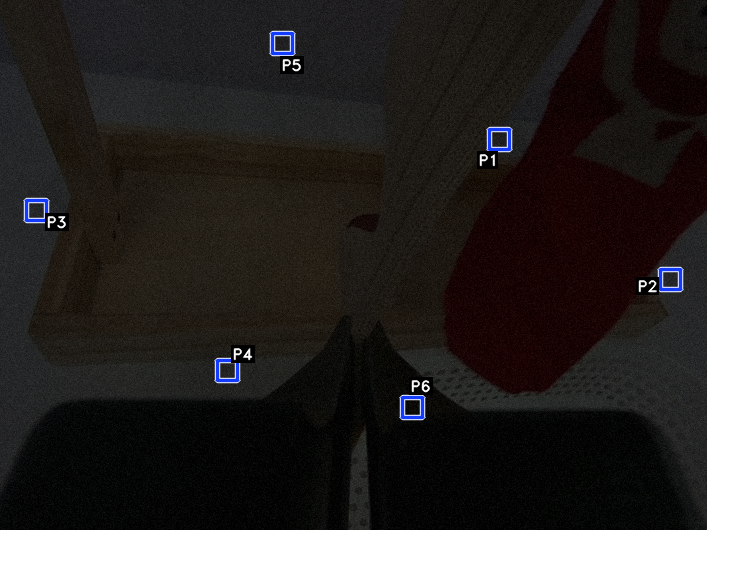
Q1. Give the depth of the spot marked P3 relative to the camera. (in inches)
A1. ~16.5 inches

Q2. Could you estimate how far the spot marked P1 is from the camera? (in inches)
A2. ~26.7 inches

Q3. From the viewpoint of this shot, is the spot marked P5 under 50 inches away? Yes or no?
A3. yes

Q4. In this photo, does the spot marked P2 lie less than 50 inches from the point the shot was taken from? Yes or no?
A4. yes

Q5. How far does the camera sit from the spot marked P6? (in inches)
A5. ~3.0 inches

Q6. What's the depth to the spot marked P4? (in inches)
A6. ~14.4 inches

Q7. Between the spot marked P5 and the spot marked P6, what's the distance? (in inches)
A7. ~24.4 inches

